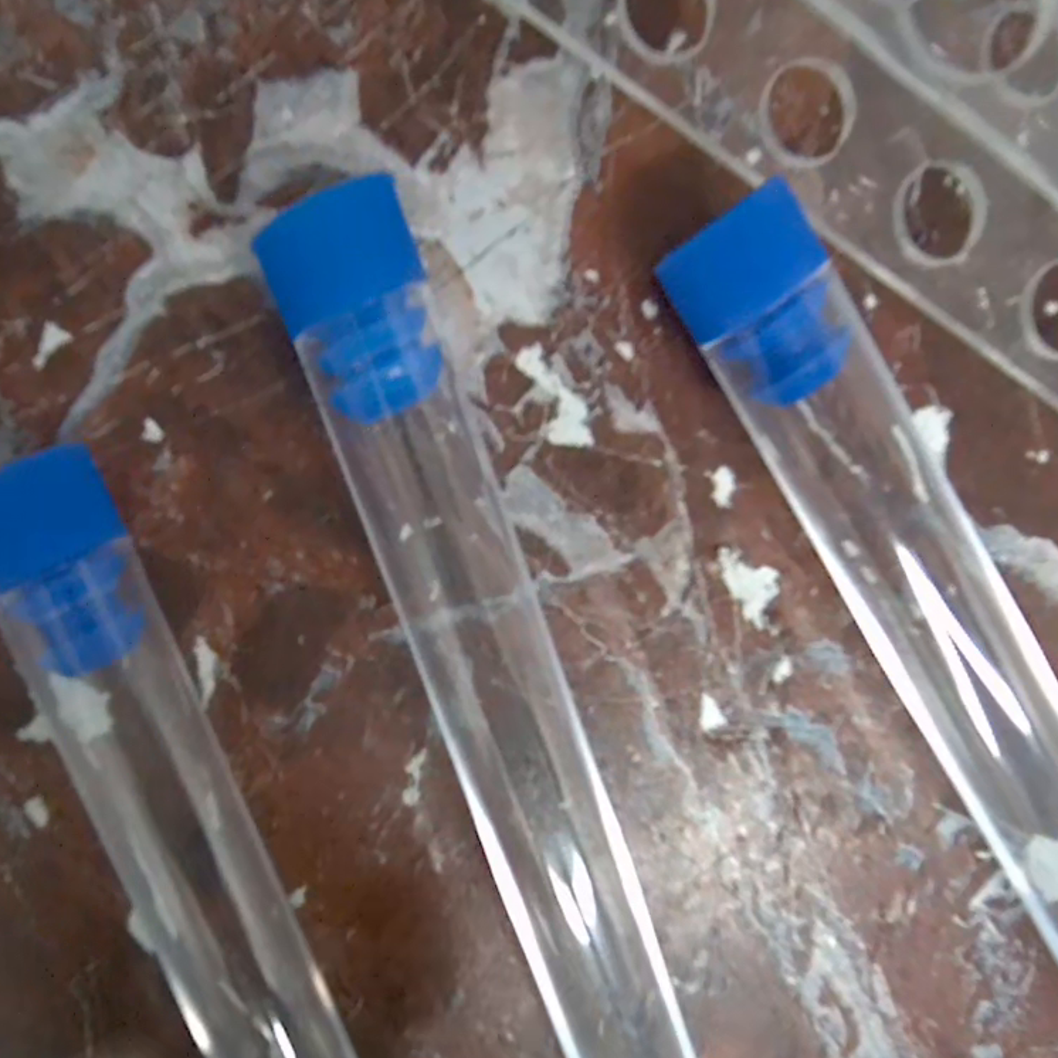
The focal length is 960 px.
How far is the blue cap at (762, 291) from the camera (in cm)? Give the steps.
True size ~ 2.0 cm
Opposite edges: (712, 223), (828, 380)
Size in the image = sqrt((828 - 712)**2 + (380 - 223)**2) = 195 px
Distance = focal length * true size / size in the image = 960 * 2.0 / 195 = 9.8 cm
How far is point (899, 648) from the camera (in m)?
0.119
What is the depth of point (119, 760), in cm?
11.0
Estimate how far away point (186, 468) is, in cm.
10.7
